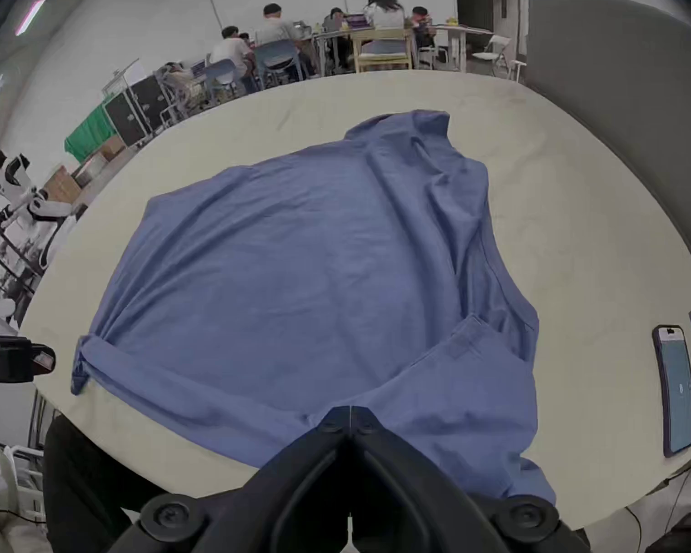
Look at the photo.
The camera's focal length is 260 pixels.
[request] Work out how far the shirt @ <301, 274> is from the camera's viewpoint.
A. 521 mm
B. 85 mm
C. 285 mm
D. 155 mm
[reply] C. 285 mm
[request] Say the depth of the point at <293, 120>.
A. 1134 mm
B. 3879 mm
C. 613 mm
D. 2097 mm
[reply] C. 613 mm
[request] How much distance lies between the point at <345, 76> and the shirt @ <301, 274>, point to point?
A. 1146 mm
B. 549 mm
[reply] A. 1146 mm
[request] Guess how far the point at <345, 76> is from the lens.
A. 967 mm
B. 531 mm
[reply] A. 967 mm
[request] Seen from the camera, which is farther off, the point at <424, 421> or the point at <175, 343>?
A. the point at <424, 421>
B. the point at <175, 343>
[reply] B. the point at <175, 343>
